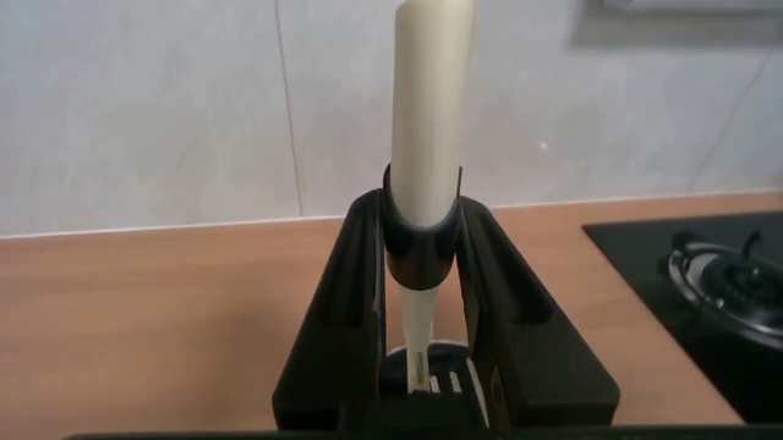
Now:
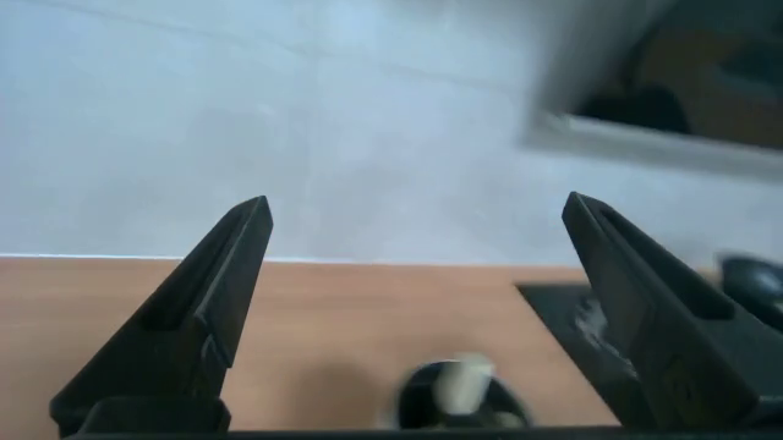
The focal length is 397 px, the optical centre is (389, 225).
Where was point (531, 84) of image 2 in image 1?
out of view
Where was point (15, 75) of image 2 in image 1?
out of view
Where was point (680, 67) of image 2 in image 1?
out of view
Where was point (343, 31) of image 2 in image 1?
out of view
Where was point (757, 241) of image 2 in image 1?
out of view
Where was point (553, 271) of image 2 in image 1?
[637, 207]
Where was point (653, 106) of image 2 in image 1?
out of view
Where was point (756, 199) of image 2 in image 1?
out of view
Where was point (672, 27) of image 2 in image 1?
out of view
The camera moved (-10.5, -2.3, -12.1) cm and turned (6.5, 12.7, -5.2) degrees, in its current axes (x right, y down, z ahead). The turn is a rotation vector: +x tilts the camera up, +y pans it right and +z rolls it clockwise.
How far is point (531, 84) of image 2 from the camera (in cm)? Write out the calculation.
Same point in image 1: out of view, so can't triangulate
Depth ≈ 74.9 cm
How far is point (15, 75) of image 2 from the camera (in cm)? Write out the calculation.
Same point in image 1: out of view, so can't triangulate
Depth ≈ 53.1 cm
